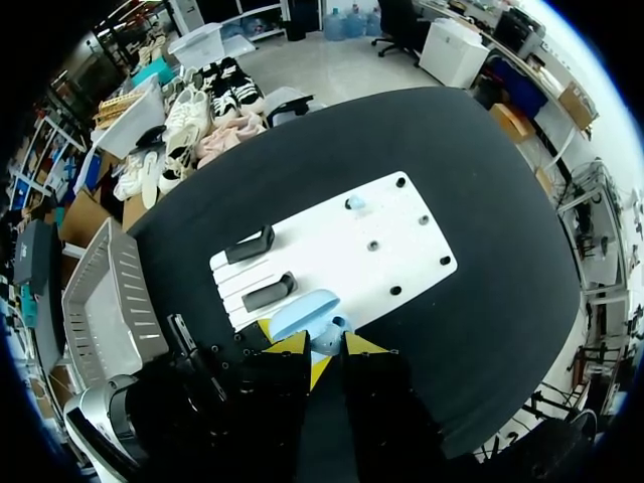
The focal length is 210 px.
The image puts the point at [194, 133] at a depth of 54 centimetres.
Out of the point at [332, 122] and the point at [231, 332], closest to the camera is the point at [231, 332].
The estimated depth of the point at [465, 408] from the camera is 21 centimetres.
